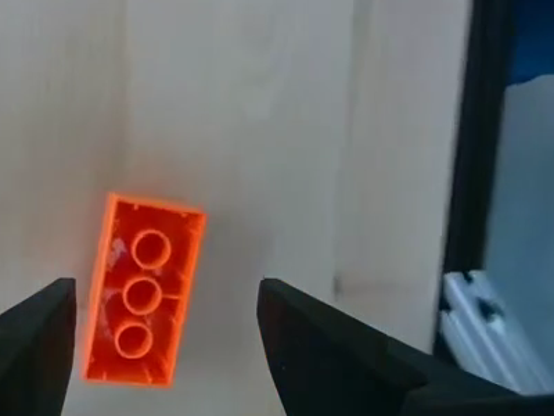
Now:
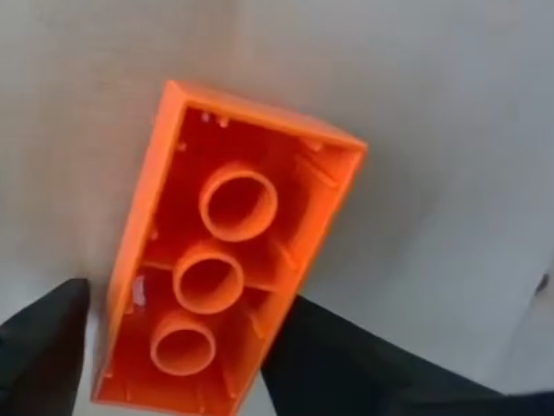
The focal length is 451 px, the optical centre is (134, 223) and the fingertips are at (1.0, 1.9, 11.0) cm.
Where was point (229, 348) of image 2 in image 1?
[158, 339]
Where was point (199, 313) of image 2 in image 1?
[139, 315]
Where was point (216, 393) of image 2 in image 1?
[156, 368]
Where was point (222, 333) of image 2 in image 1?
[154, 327]
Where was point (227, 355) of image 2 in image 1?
[158, 343]
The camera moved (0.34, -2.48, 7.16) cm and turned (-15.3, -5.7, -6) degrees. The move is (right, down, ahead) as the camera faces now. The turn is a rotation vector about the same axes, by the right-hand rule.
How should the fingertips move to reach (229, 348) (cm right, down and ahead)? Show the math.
Match in image 1: (158, 339)
Lens distortion: small
With the camera's turn undone = (158, 339) rotated by (15.3, 5.7, 6) degrees = (196, 221)
Disparity in y = 221 − 348 = -127 px
Pixels from centre = 221 − 223 = -2 px
Depth = (focal length × move down − pixels from centre × move ahead) / disparity = (451 × (-2.48) − (-2) × 7.16) / (-127) = (-1118.48 − (-14.32)) / (-127) = -1104.16 / (-127) = 8.7 cm
Right of the camera = (x − centre x) × depth / focal length = (229 − 134) × 8.7 / 451 = 1.8 cm
Down from the camera = (y − centre y) × depth / focal length = (348 − 223) × 8.7 / 451 = 2.4 cm
From the fingertips = (right, down, depth) − fingertips = (1.8, 2.4, 8.7) − (1.0, 1.9, 11.0) = (0.8, 0.5, -2.3) cm
Would closing now pinch that exact spot? yes
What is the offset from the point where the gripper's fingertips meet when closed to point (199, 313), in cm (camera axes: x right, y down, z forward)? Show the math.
Match in image 1: (139, 315)
Lens distortion: small
With the camera's turn undone = (139, 315) rotated by (15.3, 5.7, 6) degrees = (180, 196)
Disparity in y = 196 − 313 = -117 px
Pixels from centre = 196 − 223 = -27 px
Depth = (focal length × move down − pixels from centre × move ahead) / disparity = (451 × (-2.48) − (-27) × 7.16) / (-117) = (-1118.48 − (-193.32)) / (-117) = -925.16 / (-117) = 7.9 cm
Right of the camera = (x − centre x) × depth / focal length = (199 − 134) × 7.9 / 451 = 1.1 cm
Down from the camera = (y − centre y) × depth / focal length = (313 − 223) × 7.9 / 451 = 1.6 cm
From the fingertips = (right, down, depth) − fingertips = (1.1, 1.6, 7.9) − (1.0, 1.9, 11.0) = (0.1, -0.3, -3.1) cm
Would closing now pinch that exact spot? maybe
